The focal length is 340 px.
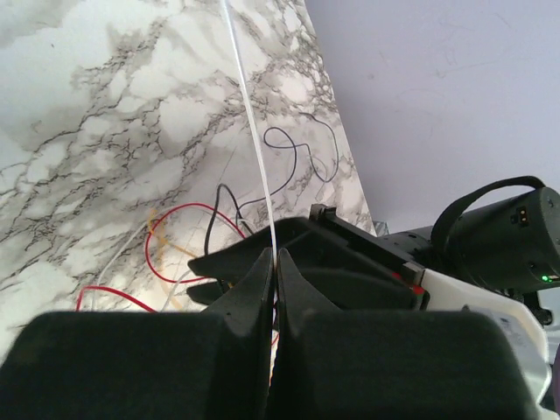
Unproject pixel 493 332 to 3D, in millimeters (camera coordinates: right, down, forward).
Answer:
(21, 12, 33)

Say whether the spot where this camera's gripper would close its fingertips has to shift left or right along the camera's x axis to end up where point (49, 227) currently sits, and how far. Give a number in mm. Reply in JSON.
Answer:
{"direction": "left", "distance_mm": 143}

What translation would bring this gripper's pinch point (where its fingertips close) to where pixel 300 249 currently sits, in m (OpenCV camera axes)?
(0.019, 0.007, 0.069)

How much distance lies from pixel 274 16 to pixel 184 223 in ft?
1.195

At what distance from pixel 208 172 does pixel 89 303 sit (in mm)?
163

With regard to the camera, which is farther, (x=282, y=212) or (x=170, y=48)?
(x=282, y=212)

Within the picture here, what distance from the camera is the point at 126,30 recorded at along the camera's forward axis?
290 millimetres

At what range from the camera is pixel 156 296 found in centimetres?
27.8

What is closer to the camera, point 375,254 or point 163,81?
point 375,254

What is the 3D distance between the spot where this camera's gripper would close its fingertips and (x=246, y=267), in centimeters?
5.5

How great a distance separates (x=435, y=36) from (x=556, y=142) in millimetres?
278

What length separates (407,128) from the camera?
68.8cm

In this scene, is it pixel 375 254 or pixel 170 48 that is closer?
pixel 375 254

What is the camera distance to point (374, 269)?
182 millimetres

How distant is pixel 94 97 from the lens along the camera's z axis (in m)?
0.258

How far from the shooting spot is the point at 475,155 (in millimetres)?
652

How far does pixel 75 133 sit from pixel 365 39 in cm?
58.3

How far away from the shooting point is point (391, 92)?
672 millimetres

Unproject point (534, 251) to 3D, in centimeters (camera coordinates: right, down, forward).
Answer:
(14.2, 2.3, 19.0)

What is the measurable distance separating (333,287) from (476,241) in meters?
0.103

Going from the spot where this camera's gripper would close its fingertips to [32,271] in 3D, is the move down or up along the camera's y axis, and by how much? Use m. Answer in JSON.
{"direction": "down", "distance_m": 0.019}

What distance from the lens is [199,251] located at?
323 millimetres

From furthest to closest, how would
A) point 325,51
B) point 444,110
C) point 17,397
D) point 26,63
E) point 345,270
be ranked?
point 325,51
point 444,110
point 26,63
point 345,270
point 17,397

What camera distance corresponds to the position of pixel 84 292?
0.764 feet

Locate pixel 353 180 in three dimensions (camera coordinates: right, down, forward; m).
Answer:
(0.141, -0.059, 0.661)

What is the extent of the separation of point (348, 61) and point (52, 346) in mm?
741

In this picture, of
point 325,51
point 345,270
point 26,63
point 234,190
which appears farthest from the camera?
point 325,51
